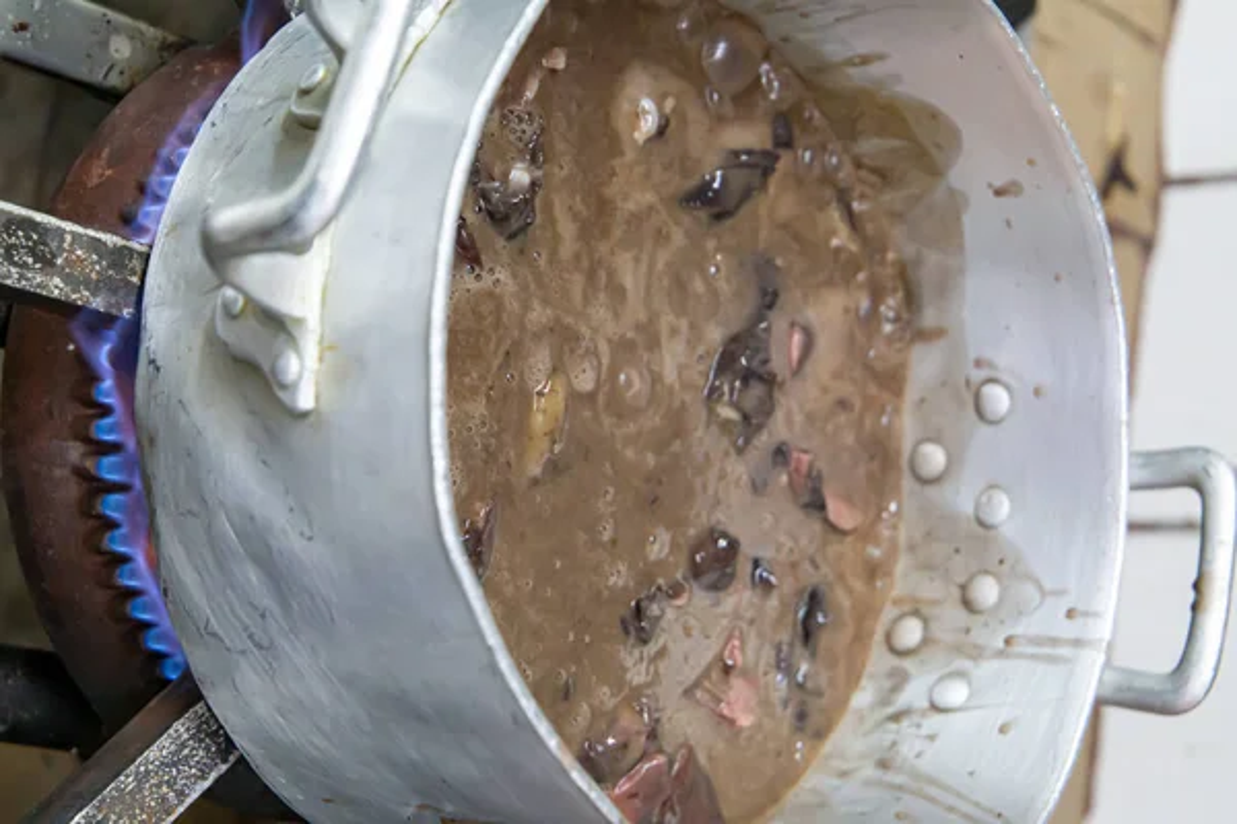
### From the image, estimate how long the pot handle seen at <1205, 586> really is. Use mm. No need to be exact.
I make the pot handle seen at <1205, 586> about 120 millimetres.

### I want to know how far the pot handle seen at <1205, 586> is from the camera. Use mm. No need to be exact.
It's roughly 832 millimetres from the lens.

